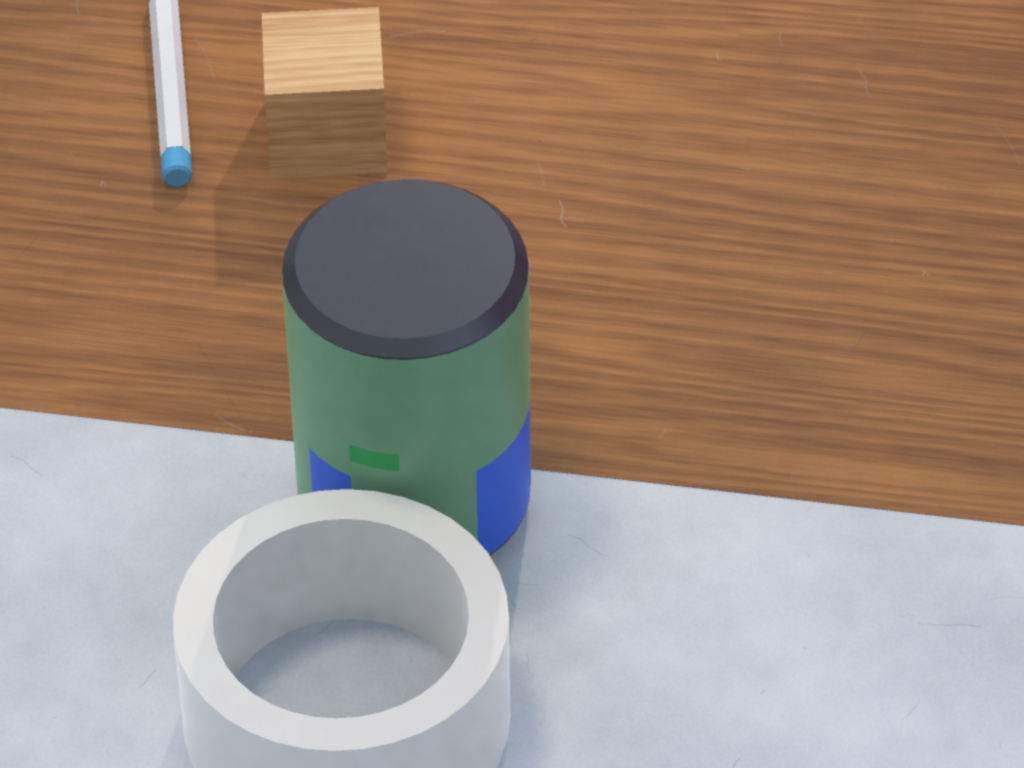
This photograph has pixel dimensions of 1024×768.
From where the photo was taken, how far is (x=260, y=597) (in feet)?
4.348

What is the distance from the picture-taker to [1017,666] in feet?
4.379

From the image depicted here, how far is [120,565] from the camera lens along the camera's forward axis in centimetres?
136.5

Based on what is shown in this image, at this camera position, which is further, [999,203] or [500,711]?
[999,203]

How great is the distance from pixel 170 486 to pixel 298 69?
0.159 metres

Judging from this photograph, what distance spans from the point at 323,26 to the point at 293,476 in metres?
0.171

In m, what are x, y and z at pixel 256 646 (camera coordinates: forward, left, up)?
(1.339, 0.079, -0.081)

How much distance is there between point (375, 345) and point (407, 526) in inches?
2.51

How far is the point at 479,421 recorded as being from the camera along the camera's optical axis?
1311 mm

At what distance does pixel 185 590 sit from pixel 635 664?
14.3 cm

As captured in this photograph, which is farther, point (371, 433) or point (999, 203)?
point (999, 203)

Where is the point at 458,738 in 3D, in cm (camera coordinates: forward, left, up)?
(127.5, 1.6, -10.4)

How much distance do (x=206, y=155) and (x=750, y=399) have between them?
0.214 meters

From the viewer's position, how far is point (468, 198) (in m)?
1.317

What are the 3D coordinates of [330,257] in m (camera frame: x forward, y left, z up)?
(1.301, 0.054, 0.038)

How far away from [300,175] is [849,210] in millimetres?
187

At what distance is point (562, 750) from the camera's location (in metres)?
1.315

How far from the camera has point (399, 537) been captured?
51.75 inches

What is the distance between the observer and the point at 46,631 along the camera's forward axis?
53.05 inches

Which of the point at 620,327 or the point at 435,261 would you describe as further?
the point at 620,327

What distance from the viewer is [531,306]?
1.438m
